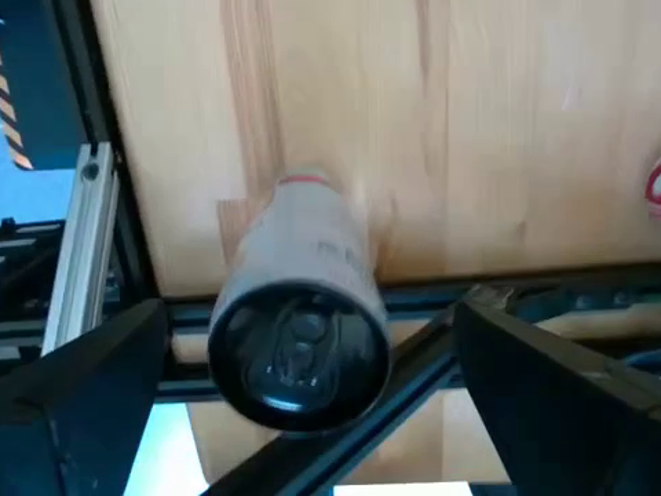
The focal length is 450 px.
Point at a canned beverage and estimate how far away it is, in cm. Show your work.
Pixel: (299, 346)
Opposite edges: (212, 314), (377, 293)
Apparent size = √((377 − 212)² + (314 − 293)²) = 166 px
True size ≈ 5.1 cm
Distance from the camera = focal length × true size / apparent size = 450 × 5.1 / 166 = 13.8 cm
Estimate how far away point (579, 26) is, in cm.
23.0
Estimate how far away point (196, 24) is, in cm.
24.5
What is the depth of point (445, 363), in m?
0.217
